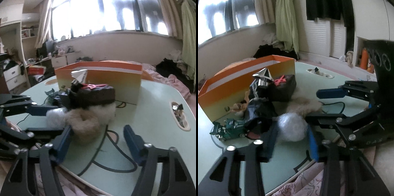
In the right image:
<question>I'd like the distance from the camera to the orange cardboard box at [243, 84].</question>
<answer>15.5 cm</answer>
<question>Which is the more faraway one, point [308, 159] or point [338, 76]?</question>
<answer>point [338, 76]</answer>
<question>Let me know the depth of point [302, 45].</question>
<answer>111.1 cm</answer>
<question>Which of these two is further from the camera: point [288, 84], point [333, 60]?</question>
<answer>point [333, 60]</answer>
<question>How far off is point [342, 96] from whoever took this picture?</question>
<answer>16.0 cm</answer>
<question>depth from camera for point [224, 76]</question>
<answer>21.2 cm</answer>
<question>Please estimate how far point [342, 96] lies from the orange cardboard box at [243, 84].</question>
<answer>18.8 cm</answer>
